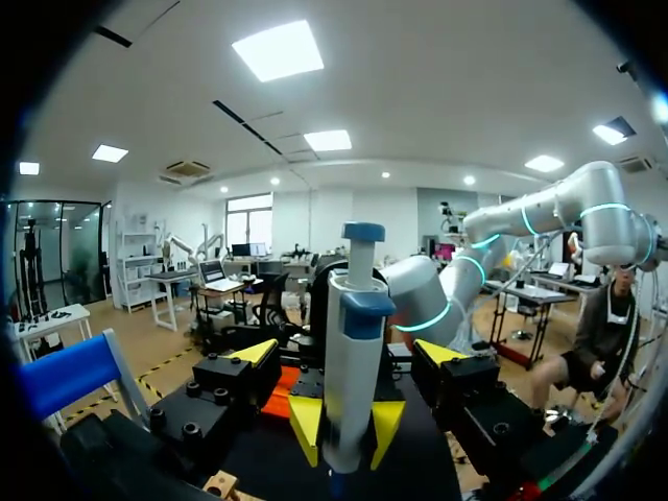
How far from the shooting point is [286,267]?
12.934 ft

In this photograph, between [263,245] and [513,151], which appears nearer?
[513,151]

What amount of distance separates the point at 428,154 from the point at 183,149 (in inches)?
154.60

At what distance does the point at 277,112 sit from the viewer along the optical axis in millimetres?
1988

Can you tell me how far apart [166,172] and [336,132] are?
328.7cm

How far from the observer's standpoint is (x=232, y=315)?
2.40 m

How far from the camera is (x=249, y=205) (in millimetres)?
5325

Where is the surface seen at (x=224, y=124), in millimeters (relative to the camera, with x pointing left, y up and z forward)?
(1454, 1653, 2014)

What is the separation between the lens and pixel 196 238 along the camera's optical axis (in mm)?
4852

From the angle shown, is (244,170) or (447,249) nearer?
(244,170)

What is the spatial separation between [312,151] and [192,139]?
6.319 feet

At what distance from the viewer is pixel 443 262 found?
4.39 meters

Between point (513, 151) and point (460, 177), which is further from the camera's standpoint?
point (460, 177)

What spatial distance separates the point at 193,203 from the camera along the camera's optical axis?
4673mm

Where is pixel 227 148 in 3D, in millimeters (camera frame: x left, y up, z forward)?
(1786, 1703, 2692)

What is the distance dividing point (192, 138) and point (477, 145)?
4052 mm

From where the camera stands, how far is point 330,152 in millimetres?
3359

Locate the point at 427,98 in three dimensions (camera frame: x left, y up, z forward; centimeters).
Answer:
(-85.0, 168.4, 172.1)

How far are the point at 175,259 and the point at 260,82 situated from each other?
168.60 inches

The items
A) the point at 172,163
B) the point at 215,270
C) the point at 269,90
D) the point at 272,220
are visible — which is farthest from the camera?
the point at 272,220

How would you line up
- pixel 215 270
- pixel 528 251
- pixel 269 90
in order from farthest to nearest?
1. pixel 528 251
2. pixel 215 270
3. pixel 269 90

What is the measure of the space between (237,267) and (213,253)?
746 mm

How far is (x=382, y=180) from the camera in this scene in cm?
460.3
